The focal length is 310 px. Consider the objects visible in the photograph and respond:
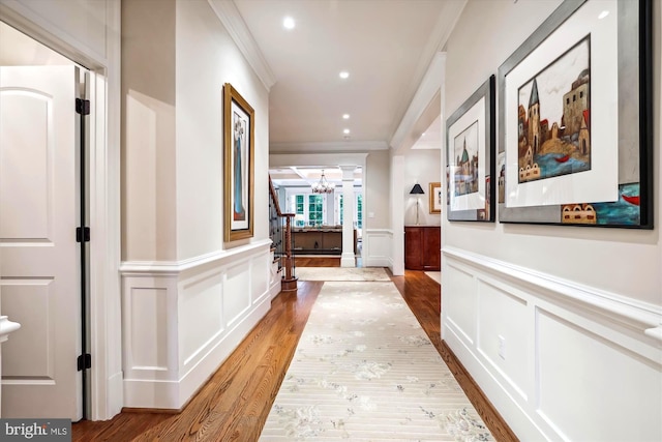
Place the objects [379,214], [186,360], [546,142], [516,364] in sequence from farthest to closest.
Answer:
[379,214] → [186,360] → [516,364] → [546,142]

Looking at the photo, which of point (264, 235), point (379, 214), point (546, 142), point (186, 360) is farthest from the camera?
point (379, 214)

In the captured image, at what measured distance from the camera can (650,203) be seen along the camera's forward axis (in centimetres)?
88

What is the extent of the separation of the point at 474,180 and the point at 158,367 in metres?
2.30

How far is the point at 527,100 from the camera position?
147cm

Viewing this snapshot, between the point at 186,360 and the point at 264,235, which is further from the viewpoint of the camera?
the point at 264,235

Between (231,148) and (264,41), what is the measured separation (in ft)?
3.72

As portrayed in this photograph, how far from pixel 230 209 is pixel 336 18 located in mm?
1785

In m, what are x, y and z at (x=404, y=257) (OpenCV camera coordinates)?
(1.60, 0.78, 6.74)

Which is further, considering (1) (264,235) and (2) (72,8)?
(1) (264,235)

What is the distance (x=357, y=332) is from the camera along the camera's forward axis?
120 inches

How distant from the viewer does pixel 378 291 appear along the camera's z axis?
479 centimetres

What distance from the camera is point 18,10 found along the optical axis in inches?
49.3

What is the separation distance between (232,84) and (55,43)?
1307 millimetres

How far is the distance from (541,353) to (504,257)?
51cm

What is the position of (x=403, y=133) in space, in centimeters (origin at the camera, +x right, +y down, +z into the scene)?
(117, -141, 498)

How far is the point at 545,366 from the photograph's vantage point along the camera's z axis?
4.44 feet

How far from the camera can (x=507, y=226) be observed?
1.67 metres

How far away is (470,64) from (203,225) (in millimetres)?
2182

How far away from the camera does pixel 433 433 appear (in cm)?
161

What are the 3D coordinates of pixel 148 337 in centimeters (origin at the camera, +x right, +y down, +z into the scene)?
(-108, 69, 185)

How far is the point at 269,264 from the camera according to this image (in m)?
3.97
